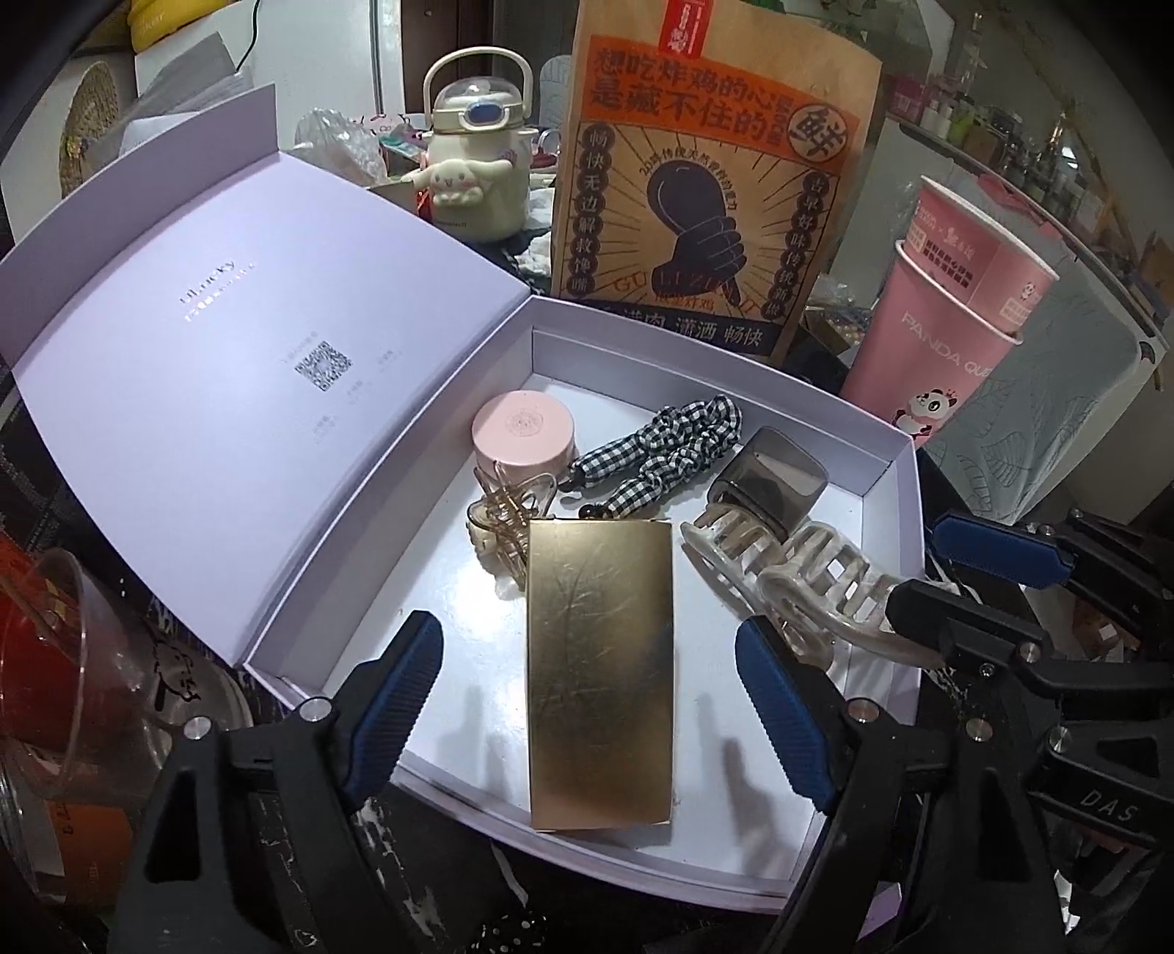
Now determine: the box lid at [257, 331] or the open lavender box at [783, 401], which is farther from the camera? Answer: The open lavender box.
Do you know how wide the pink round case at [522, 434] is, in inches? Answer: 1.9 inches.
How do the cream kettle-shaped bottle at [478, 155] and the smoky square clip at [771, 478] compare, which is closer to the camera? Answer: The smoky square clip.
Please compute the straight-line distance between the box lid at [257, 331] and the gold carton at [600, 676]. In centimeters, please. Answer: 19.3 centimeters.
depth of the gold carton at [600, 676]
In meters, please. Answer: 0.126 meters.
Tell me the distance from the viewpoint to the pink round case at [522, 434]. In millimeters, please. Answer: 214 millimeters.
